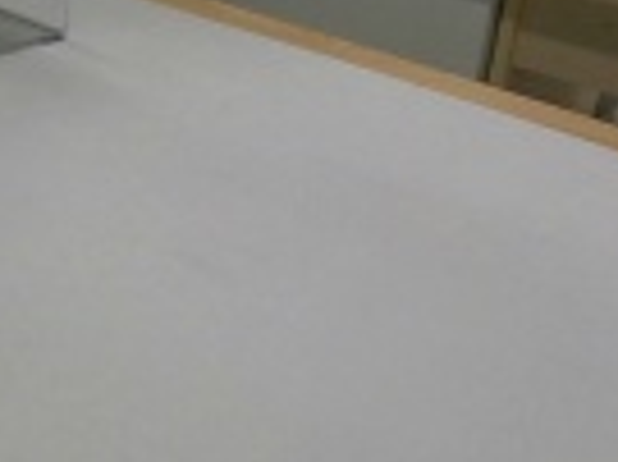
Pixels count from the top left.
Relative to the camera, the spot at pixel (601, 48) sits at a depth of 153 centimetres.
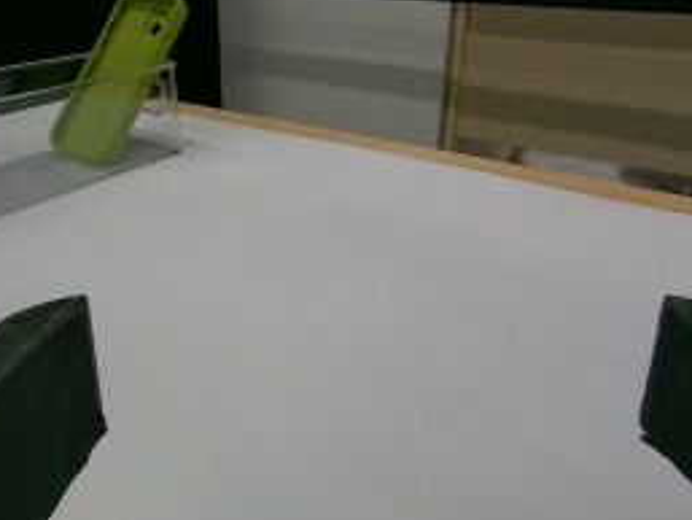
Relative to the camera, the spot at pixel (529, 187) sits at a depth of 44 centimetres.
